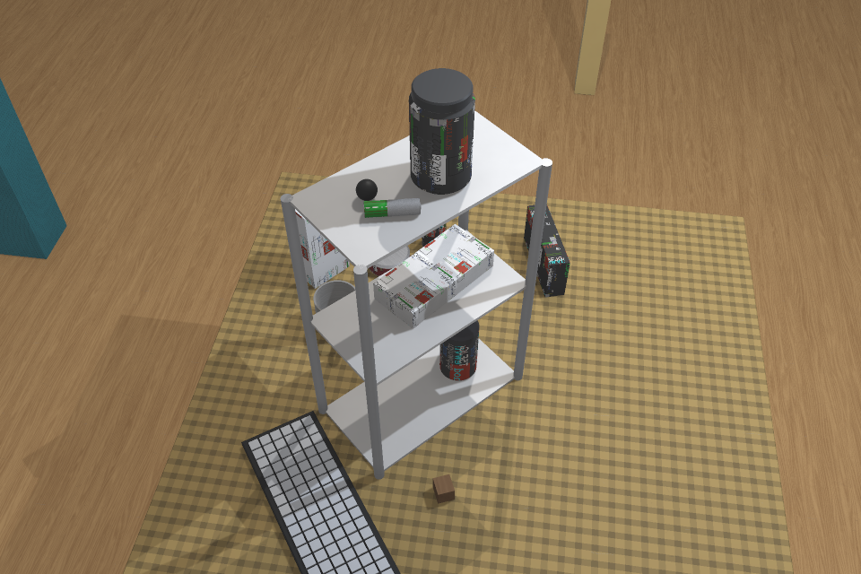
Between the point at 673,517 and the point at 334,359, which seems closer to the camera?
the point at 673,517

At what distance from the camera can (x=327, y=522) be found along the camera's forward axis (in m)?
1.309

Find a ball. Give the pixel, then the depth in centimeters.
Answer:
(366, 189), 106.7 centimeters

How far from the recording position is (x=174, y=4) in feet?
12.181

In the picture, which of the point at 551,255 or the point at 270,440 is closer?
the point at 270,440

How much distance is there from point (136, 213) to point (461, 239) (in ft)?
6.031

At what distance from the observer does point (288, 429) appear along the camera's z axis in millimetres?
1420

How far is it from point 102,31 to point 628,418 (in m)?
3.019

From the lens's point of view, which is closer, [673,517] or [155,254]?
[673,517]

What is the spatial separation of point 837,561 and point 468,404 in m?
1.175

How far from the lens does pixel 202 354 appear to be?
2.453 metres

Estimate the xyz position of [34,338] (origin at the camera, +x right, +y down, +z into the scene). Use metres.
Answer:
(-1.165, 0.152, 2.492)

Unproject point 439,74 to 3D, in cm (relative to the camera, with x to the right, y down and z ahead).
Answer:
(1.0, -25.6, 102.3)

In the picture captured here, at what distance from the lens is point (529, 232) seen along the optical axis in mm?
1683

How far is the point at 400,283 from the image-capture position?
1272 mm

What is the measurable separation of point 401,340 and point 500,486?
1.027 ft

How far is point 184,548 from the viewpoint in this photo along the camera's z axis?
129.9 cm

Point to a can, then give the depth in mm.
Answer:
[460, 353], 1434 mm

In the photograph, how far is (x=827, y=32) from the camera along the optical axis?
11.686ft
